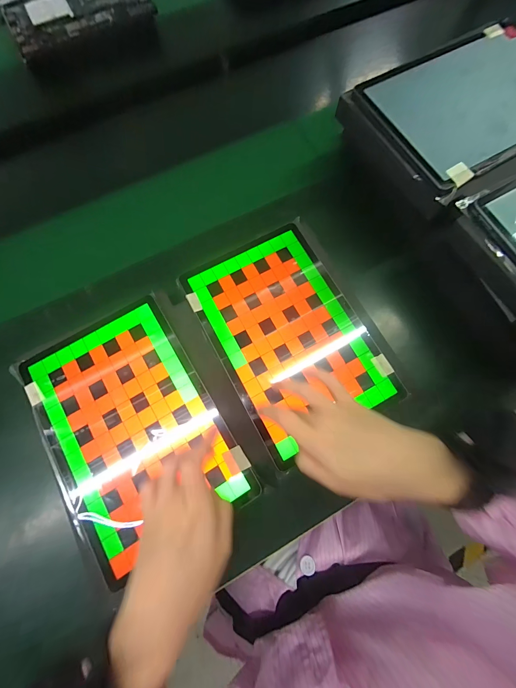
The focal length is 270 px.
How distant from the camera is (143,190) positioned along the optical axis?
440 millimetres

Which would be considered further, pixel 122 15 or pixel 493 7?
pixel 493 7

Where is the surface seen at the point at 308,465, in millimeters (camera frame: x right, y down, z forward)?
(41, 101, 226)

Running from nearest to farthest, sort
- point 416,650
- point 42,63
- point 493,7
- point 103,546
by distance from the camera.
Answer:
point 416,650 → point 103,546 → point 42,63 → point 493,7

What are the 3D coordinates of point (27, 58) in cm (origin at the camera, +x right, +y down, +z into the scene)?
(-39.8, -49.3, 47.1)

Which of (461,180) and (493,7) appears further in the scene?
(493,7)

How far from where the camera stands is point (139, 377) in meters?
0.30

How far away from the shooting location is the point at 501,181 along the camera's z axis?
29.0 centimetres

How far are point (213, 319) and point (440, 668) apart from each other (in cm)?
33.2

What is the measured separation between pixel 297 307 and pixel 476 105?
1.021 ft

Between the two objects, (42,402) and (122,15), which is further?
(122,15)

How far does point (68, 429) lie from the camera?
0.29 meters

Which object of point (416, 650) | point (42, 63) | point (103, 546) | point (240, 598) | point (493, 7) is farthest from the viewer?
point (493, 7)

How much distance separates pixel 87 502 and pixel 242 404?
18.2 cm

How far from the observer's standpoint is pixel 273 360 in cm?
31.2

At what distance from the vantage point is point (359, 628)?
0.735 ft

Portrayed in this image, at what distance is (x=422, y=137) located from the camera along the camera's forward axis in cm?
30.0

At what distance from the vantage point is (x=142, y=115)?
0.50 metres

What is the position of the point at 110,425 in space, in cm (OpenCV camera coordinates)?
(-15.8, 8.7, 29.2)

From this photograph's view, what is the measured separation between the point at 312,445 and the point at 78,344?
0.911 ft

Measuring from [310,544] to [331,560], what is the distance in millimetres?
30

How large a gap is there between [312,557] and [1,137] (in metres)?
0.76

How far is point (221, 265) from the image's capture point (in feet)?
1.11
